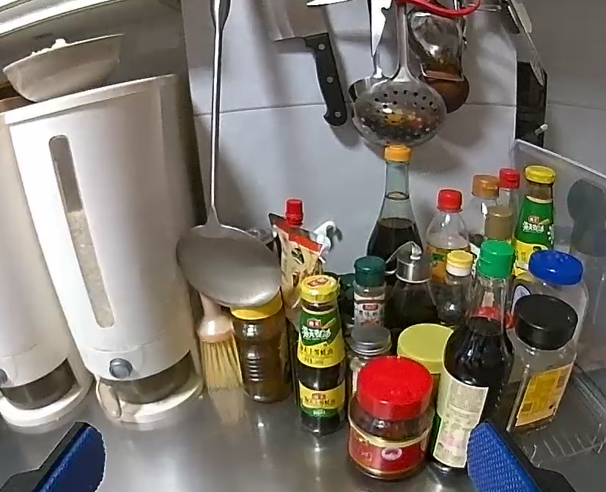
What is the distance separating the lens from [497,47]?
1.796ft

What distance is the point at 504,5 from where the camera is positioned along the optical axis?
1.593ft

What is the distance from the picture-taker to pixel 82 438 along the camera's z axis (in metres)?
0.09

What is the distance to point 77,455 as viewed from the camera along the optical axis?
0.284 ft

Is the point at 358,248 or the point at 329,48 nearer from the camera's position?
the point at 329,48

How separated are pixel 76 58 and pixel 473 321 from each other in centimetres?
43.4

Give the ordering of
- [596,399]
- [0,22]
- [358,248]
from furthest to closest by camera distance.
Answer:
[358,248] → [596,399] → [0,22]

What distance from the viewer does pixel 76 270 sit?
41.7cm

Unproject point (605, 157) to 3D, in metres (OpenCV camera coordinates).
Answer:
(0.611, -0.199, 0.755)

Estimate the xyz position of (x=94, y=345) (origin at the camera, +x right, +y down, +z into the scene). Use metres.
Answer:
(-0.233, 0.108, 0.458)

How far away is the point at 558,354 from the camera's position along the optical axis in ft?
1.19

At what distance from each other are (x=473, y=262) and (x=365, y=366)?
19.9cm

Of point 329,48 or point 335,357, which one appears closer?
point 335,357

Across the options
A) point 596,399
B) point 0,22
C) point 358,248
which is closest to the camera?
point 0,22

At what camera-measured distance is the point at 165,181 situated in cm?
45.6

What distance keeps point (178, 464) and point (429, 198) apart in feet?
1.57

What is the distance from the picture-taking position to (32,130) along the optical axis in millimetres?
359

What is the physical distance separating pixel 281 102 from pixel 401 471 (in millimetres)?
450

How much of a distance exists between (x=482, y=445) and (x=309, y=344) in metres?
0.35

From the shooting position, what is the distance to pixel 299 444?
18.61 inches

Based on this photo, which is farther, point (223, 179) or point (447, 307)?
point (223, 179)

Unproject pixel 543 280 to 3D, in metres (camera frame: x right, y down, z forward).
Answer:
(0.257, 0.030, 0.433)

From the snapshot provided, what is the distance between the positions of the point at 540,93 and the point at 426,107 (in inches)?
9.96
